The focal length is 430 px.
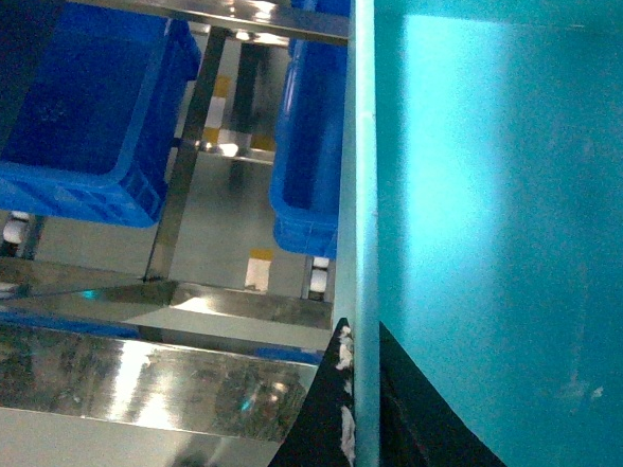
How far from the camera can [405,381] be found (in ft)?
0.242

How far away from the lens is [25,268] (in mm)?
584

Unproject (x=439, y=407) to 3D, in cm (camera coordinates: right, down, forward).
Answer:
(2.1, 2.8, 6.9)

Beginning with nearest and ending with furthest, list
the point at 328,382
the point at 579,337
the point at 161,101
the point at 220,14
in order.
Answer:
the point at 328,382
the point at 579,337
the point at 220,14
the point at 161,101

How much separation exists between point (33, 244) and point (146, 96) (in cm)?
29.7

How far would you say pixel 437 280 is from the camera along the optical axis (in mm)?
183

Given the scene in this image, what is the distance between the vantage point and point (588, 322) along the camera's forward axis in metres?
0.188

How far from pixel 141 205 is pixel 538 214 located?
0.461m

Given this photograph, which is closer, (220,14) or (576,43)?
(576,43)

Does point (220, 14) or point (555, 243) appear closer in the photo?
point (555, 243)

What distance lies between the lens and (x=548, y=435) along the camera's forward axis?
0.567 feet

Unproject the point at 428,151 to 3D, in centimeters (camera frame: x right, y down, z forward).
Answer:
(5.3, -3.7, 19.4)

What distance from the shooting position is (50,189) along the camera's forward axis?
0.492 m

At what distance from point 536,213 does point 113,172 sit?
41.1cm

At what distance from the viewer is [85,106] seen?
0.634 meters

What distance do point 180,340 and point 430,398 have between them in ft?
0.494

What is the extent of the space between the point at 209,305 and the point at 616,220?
19.74 inches

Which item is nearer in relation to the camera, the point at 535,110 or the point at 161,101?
the point at 535,110

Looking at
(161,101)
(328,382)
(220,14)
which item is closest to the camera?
(328,382)

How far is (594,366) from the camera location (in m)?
0.183

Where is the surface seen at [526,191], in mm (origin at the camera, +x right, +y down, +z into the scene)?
(100, -20, 197)

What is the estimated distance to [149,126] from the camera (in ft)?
1.642

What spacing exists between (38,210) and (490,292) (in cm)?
57.8
